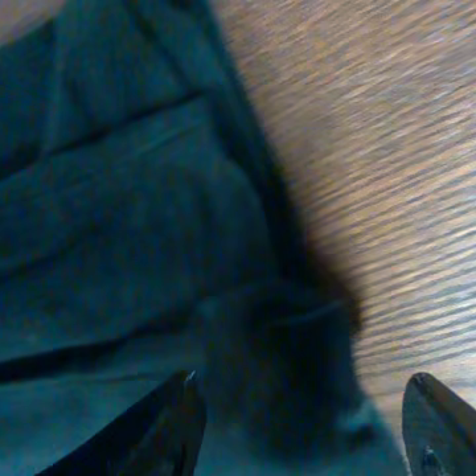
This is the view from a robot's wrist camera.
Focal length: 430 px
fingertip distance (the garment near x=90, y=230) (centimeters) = 8
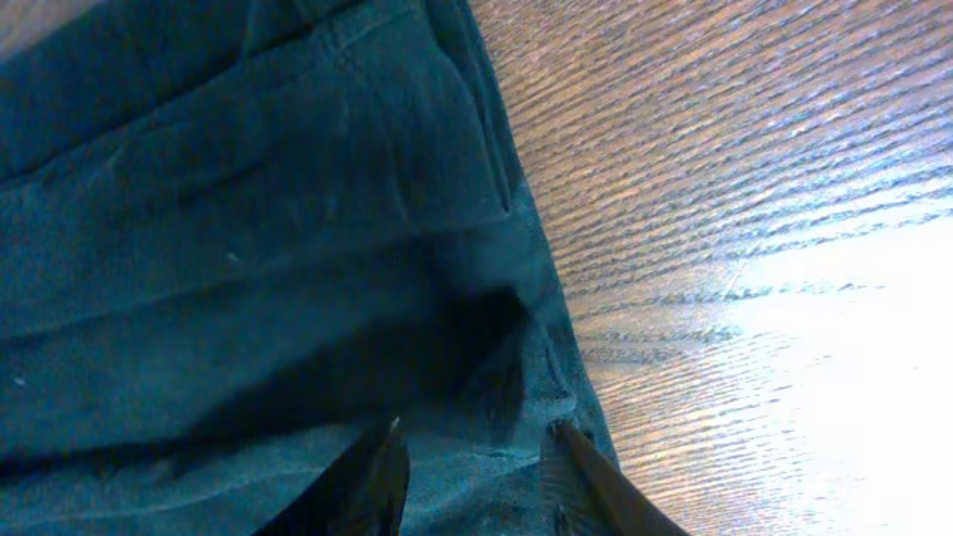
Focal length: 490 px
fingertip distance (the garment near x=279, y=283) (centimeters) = 8
